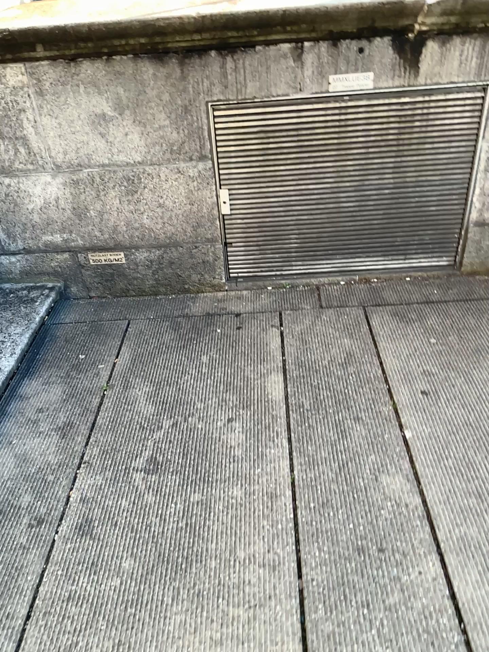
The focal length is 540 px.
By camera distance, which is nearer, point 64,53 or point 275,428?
point 275,428

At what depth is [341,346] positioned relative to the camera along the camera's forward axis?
2367mm

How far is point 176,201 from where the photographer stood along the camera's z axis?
8.33 feet

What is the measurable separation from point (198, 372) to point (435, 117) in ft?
4.83

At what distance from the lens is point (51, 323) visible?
2.64 meters

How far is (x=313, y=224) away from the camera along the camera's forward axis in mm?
2586

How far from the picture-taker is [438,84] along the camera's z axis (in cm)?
220

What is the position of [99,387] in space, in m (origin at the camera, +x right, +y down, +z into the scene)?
(-0.60, 0.29, 2.26)

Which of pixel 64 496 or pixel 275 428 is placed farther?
pixel 275 428

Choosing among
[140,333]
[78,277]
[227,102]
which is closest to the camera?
[227,102]

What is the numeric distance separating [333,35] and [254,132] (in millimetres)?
486

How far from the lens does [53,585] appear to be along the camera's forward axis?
1.55 metres

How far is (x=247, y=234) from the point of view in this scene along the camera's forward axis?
263cm

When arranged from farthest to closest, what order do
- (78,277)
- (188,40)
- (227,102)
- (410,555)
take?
(78,277), (227,102), (188,40), (410,555)

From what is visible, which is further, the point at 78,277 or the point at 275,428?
the point at 78,277

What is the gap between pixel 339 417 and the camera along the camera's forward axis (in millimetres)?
2010

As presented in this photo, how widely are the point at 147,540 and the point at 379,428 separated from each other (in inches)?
35.0

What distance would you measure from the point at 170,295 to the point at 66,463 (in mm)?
1133

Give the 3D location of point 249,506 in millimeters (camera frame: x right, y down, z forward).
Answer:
(20, 596, 1710)

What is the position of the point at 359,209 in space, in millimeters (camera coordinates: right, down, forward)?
(544, -518, 2533)

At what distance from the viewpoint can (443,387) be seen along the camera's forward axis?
210 cm

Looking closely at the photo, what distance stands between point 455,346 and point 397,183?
78 cm

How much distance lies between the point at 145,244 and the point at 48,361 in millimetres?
729
